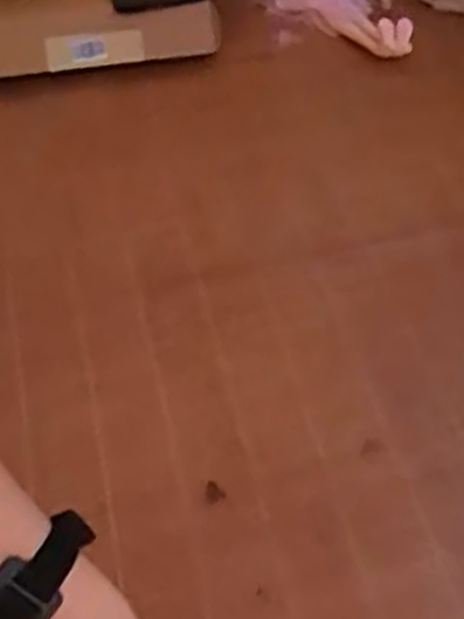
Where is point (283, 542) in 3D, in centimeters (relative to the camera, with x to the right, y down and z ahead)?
(4.9, 22.0, 87.7)

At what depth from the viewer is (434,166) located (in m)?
1.202

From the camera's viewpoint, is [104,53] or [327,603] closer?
[327,603]

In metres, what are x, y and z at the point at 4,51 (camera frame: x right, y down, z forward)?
(-0.328, -0.371, 1.272)

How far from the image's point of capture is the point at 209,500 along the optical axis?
901 millimetres

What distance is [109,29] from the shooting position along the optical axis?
1289 mm

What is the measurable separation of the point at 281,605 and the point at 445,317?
1.251 ft

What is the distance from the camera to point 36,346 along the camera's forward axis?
1028 millimetres

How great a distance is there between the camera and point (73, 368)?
100.1 centimetres

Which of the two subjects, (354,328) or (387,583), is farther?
(354,328)

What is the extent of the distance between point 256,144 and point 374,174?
0.607 feet

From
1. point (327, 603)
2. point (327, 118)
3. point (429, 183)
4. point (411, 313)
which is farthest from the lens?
point (327, 118)

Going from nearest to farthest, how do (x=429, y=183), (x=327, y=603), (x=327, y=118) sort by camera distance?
1. (x=327, y=603)
2. (x=429, y=183)
3. (x=327, y=118)

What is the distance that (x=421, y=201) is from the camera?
1.149m

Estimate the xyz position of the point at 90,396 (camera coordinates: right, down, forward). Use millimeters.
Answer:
(-148, 90, 962)

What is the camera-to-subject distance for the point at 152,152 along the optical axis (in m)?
1.271

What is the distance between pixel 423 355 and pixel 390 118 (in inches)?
16.67

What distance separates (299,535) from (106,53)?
29.57 inches

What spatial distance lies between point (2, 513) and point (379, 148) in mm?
911

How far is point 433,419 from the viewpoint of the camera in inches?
39.64

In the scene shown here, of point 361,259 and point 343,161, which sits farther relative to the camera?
point 343,161

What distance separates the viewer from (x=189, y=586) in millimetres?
854

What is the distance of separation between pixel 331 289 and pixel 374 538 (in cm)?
32.5
